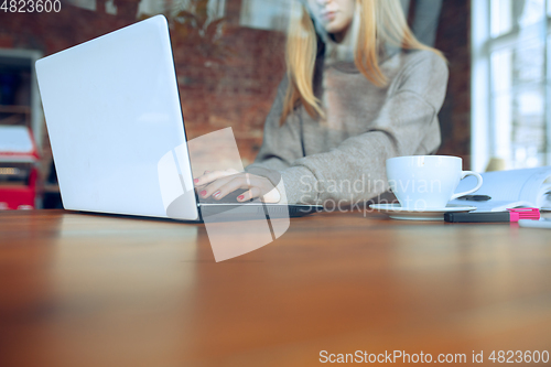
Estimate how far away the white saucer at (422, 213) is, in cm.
42.9
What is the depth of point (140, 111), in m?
0.40
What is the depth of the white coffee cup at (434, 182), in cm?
45.6
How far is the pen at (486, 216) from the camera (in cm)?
39.8
